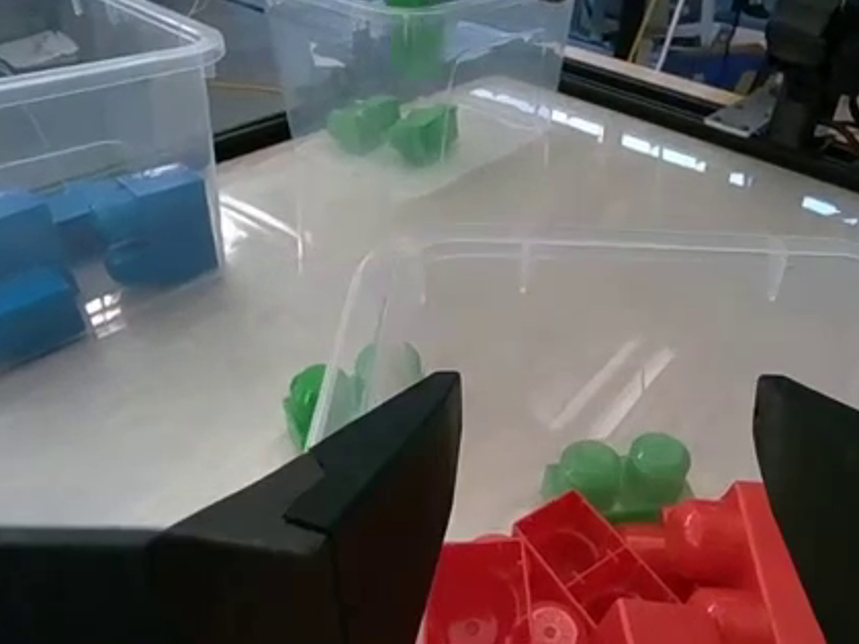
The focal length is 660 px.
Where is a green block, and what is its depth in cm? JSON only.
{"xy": [424, 133], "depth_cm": 52.9}
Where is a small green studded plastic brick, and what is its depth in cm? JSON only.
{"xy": [360, 123], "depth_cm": 52.4}
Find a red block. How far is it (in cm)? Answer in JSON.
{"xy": [655, 620], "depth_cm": 20.1}
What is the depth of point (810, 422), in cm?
8.5
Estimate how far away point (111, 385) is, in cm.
35.3
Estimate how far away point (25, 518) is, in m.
0.286
